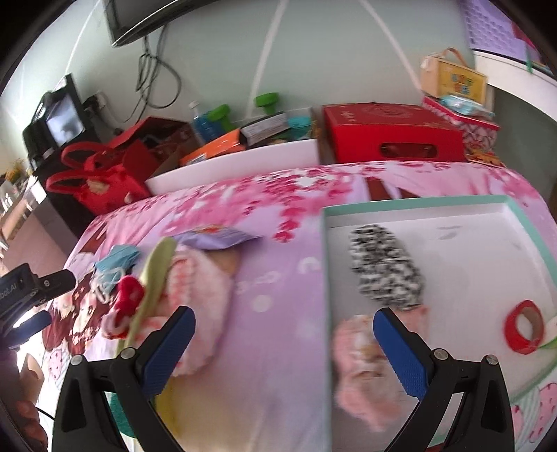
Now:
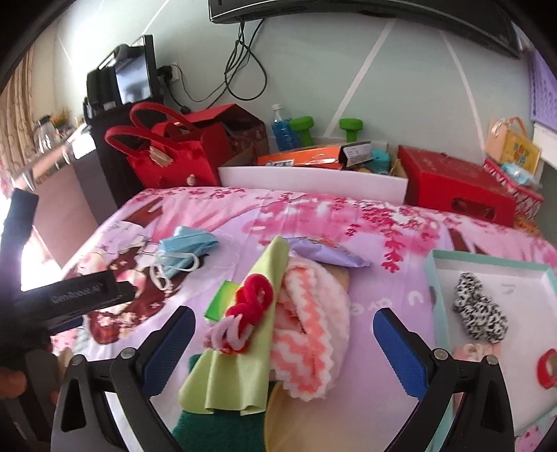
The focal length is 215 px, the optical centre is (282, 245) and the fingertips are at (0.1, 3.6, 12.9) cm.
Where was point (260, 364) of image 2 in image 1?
[127, 344]
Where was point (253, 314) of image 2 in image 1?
[127, 309]
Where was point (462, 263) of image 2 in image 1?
[373, 214]
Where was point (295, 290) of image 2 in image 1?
[170, 282]
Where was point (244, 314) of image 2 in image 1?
[119, 309]
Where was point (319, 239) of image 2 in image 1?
[203, 228]
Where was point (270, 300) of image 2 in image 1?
[142, 295]
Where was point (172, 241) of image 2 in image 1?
[102, 262]
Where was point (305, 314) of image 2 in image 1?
[172, 301]
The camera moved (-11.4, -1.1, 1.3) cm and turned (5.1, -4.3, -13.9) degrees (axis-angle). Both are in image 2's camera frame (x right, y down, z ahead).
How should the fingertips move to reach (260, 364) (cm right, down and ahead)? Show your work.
Match in image 1: (127, 344)
Lens distortion: too large to triangulate
Estimated depth ≈ 11.1 cm
Right of the camera ≈ -1.3 cm
Down from the camera ≈ 6.9 cm
From the fingertips = (right, down, depth) − fingertips = (-1.3, 6.9, 11.1) − (0.1, 3.6, 12.9) = (-1.4, 3.3, -1.8) cm
Between the fingers? no
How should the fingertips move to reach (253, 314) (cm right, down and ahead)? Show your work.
Match in image 1: (127, 309)
Lens distortion: too large to triangulate
Estimated depth ≈ 13.2 cm
Right of the camera ≈ -1.8 cm
Down from the camera ≈ 4.4 cm
From the fingertips = (right, down, depth) − fingertips = (-1.8, 4.4, 13.2) − (0.1, 3.6, 12.9) = (-1.9, 0.8, 0.3) cm
Between the fingers? yes
